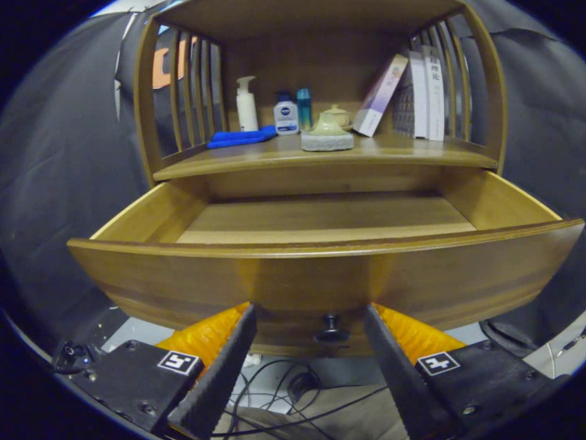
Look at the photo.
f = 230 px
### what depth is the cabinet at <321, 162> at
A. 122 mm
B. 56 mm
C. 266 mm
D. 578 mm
C. 266 mm

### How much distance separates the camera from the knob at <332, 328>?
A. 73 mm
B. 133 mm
B. 133 mm

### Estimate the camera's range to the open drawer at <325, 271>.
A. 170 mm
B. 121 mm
B. 121 mm

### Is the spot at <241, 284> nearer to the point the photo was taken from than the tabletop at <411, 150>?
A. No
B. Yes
B. Yes

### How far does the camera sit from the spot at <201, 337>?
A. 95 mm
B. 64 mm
A. 95 mm

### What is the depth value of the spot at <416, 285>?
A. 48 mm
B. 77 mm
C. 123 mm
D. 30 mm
C. 123 mm

